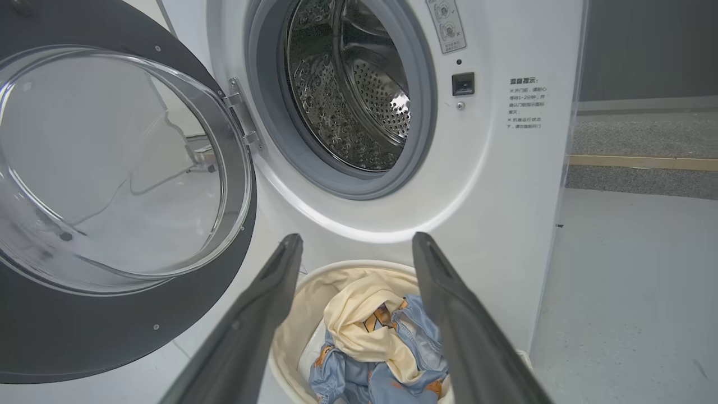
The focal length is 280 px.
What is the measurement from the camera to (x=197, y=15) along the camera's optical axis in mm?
423

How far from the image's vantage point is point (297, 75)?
52.6 centimetres

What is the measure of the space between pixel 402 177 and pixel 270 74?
0.288 m

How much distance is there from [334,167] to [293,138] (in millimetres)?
95

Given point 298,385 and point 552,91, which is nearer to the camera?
point 552,91

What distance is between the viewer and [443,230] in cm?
38.7

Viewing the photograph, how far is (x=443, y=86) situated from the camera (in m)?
0.300

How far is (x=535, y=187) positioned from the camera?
0.284m

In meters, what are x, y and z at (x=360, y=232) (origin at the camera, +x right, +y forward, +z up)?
(0.007, 0.528, -0.060)

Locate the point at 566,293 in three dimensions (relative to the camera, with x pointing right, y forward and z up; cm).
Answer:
(44.1, 56.7, -19.4)

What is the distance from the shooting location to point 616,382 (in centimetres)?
41.5

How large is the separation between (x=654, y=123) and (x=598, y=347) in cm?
72.1

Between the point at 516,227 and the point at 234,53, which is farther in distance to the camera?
the point at 234,53

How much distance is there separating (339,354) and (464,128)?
33.2cm

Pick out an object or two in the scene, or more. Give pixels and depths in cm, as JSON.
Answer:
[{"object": "basket", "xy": [303, 314], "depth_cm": 48.3}, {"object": "clothes", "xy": [364, 325], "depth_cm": 37.6}]

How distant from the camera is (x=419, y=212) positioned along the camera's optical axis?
42.2cm

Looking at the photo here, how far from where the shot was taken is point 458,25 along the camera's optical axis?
10.25 inches
